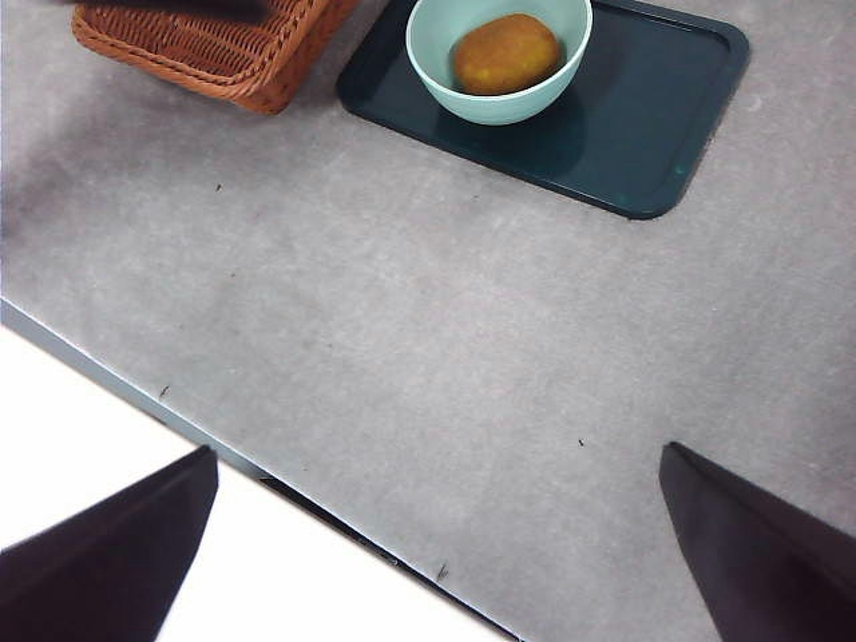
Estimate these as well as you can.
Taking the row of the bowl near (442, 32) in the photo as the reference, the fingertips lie below it.
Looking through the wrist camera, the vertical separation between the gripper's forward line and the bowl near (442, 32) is 11 centimetres up.
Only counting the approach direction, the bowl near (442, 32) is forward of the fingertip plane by 36 centimetres.
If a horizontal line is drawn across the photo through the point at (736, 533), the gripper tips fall above it.
